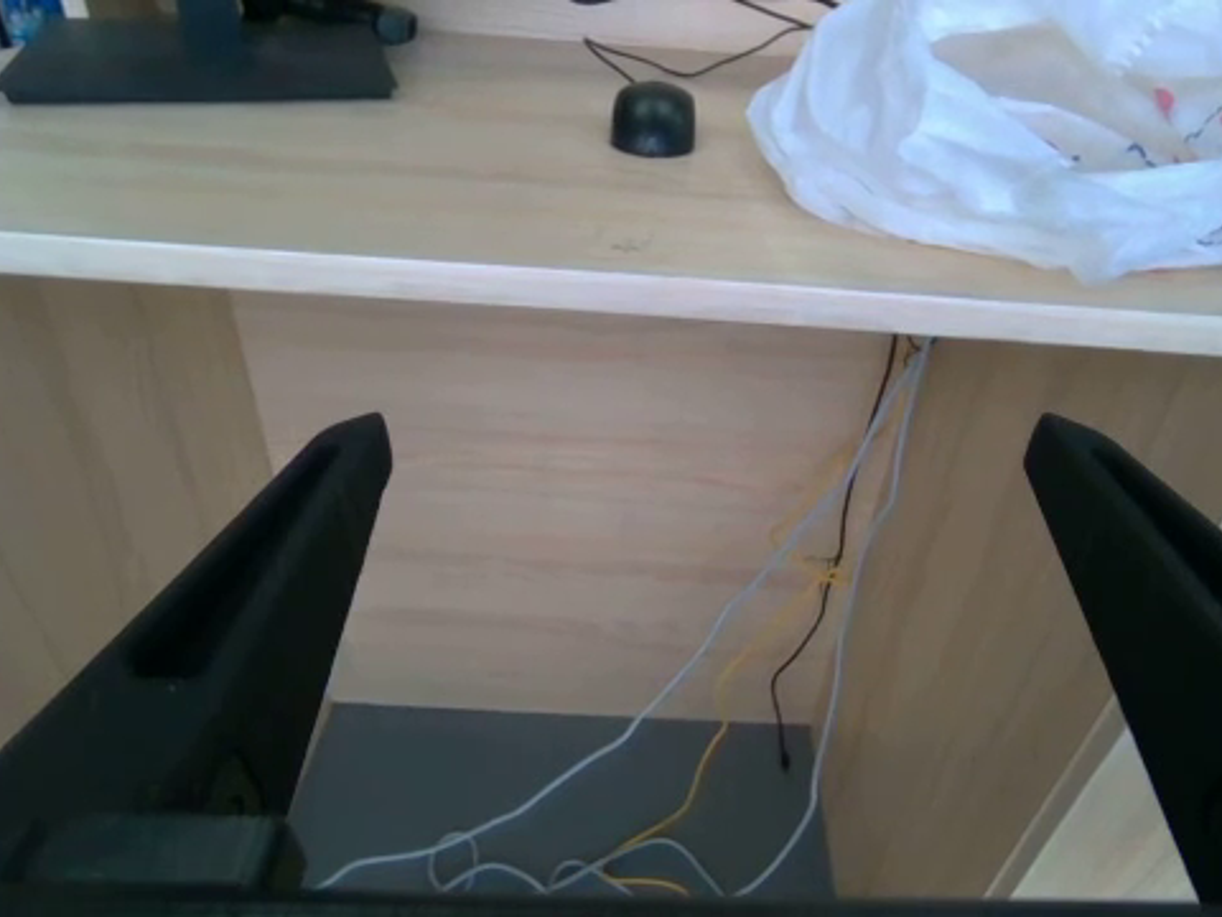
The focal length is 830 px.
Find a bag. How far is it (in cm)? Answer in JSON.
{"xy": [917, 136], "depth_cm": 33.1}
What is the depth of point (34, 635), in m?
0.64
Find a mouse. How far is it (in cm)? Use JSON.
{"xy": [650, 131], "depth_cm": 49.0}
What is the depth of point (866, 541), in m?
1.02
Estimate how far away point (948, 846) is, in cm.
77.8
